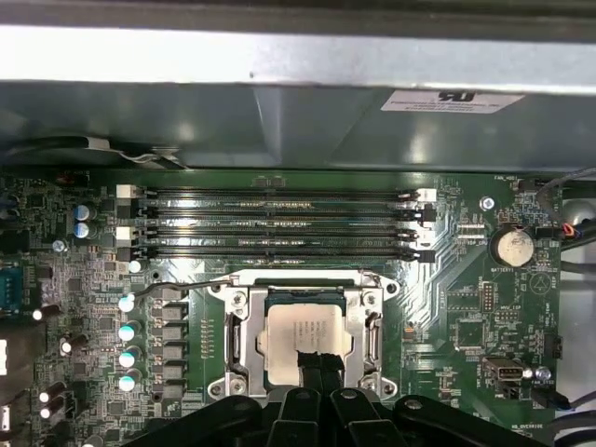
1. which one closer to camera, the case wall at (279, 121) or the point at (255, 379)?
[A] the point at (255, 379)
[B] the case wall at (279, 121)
B
